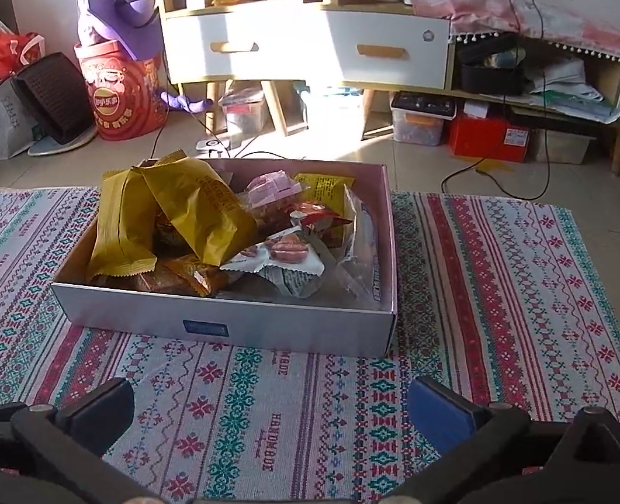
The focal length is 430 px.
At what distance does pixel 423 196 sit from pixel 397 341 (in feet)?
0.644

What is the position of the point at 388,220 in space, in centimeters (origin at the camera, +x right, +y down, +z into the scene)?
(6.3, -2.5, 34.7)

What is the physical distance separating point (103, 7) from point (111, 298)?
111.1 cm

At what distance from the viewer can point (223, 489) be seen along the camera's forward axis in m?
0.216

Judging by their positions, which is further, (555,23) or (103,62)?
(103,62)

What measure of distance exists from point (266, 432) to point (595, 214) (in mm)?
1143

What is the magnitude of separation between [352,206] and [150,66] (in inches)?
46.85

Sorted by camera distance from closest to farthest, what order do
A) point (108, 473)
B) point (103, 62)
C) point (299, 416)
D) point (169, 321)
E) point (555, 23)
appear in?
point (108, 473)
point (299, 416)
point (169, 321)
point (555, 23)
point (103, 62)

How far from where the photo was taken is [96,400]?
9.8 centimetres

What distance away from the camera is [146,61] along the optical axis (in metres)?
1.236

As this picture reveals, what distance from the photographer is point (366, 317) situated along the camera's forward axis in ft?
0.877

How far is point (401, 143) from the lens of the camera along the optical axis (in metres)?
1.246

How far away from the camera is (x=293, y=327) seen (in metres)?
0.277

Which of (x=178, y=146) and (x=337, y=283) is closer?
(x=337, y=283)

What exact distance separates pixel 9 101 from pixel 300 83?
100.8 centimetres

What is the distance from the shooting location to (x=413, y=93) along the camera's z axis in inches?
45.66

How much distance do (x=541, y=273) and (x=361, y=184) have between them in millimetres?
193

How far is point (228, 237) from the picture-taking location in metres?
0.312

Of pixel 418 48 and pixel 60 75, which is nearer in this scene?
pixel 418 48

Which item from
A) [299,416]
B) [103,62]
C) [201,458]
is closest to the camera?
[201,458]

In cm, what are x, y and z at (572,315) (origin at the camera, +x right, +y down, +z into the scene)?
(22.5, 4.9, 31.9)

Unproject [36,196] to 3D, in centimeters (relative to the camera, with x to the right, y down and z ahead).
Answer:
(-33.9, -7.5, 46.4)

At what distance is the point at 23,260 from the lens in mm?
375
